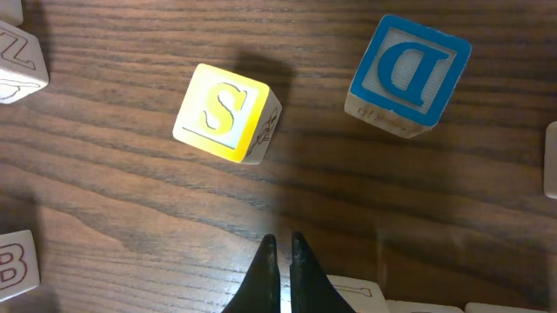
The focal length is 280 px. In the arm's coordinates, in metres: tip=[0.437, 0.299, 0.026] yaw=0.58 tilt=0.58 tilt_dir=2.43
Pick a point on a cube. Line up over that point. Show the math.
Cube: pixel (18, 255)
Where the gripper would land: (288, 243)
Offset right in the picture ≈ -0.134 m
Offset up in the picture ≈ -0.009 m
Picture right, in the arm's axes = (cos(yaw), sin(yaw)) = (cos(0.58), sin(0.58)) = (0.836, 0.548)
Picture up, in the arm's axes = (-sin(yaw), cos(yaw)) = (-0.548, 0.836)
Move = offset right × picture right + offset up × picture up = -0.134 × (0.836, 0.548) + (-0.009) × (-0.548, 0.836) = (-0.107, -0.081) m
Goal = tip + move = (0.437, 0.299) + (-0.107, -0.081) = (0.330, 0.218) m
Distance to move = √((-0.107)² + (-0.081)²) = 0.134 m
Already lined up (within 0.02 m)? 0.134 ≥ 0.02, so no
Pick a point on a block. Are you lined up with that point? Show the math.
Block: pixel (414, 60)
Where the gripper would land: (288, 243)
Offset right in the picture ≈ 0.047 m
Offset up in the picture ≈ 0.066 m
Picture right, in the arm's axes = (cos(yaw), sin(yaw)) = (cos(0.58), sin(0.58)) = (0.836, 0.548)
Picture up, in the arm's axes = (-sin(yaw), cos(yaw)) = (-0.548, 0.836)
Move = offset right × picture right + offset up × picture up = 0.047 × (0.836, 0.548) + 0.066 × (-0.548, 0.836) = (0.003, 0.081) m
Goal = tip + move = (0.437, 0.299) + (0.003, 0.081) = (0.440, 0.380) m
Distance to move = √(0.003² + 0.081²) = 0.081 m
Lined up (within 0.02 m)? 0.081 ≥ 0.02, so no
